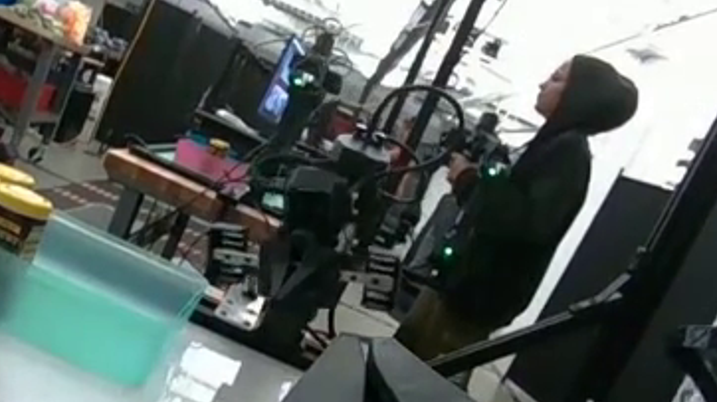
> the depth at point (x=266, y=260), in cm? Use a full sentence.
The camera sees point (x=266, y=260) at a depth of 58.2 cm.
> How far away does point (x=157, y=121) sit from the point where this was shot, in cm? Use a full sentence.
Along the camera's viewing axis, point (x=157, y=121) is 439.2 cm out.
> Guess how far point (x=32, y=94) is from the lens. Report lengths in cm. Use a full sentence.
Point (x=32, y=94) is at a depth of 429.8 cm.
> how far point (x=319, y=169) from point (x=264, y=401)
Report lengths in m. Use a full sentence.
Point (x=264, y=401) lies at a distance from point (x=319, y=169) of about 0.237 m.
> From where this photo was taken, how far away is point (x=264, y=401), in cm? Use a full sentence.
The z-distance from the camera to point (x=264, y=401) is 62.3 cm.
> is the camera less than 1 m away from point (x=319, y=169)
Yep.
